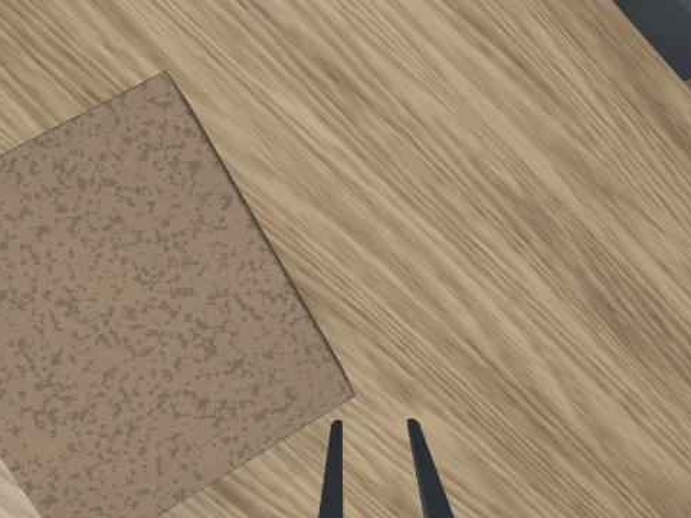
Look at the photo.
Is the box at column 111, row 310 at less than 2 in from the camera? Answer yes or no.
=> no
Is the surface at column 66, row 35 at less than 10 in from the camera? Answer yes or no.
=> yes
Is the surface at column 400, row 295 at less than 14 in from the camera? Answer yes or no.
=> yes
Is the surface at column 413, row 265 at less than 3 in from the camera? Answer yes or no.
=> no
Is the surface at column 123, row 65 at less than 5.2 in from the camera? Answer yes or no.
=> no
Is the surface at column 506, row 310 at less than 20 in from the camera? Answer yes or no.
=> yes
